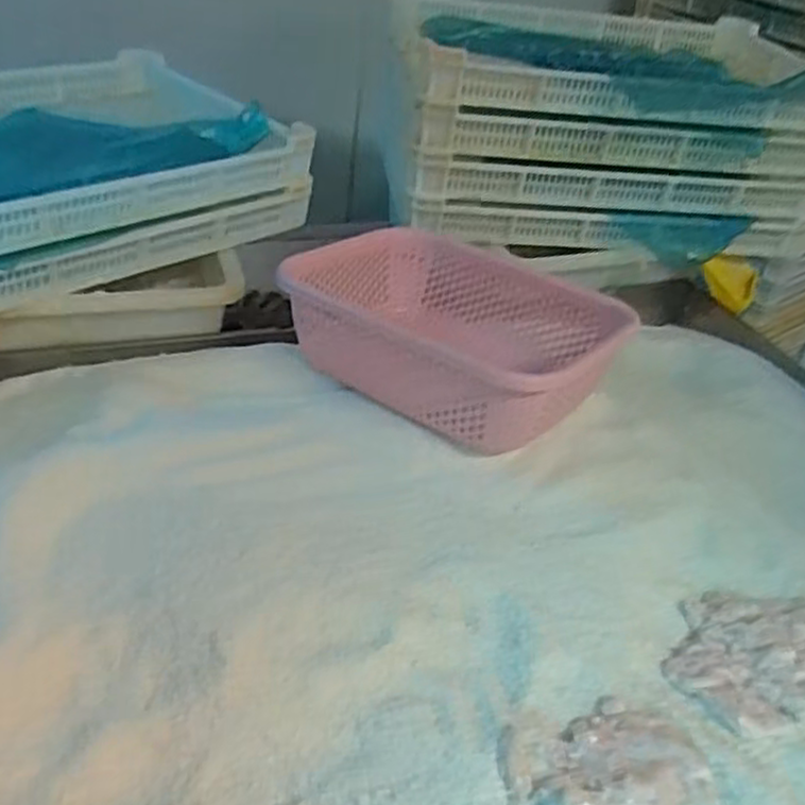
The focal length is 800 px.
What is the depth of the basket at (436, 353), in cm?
72.1
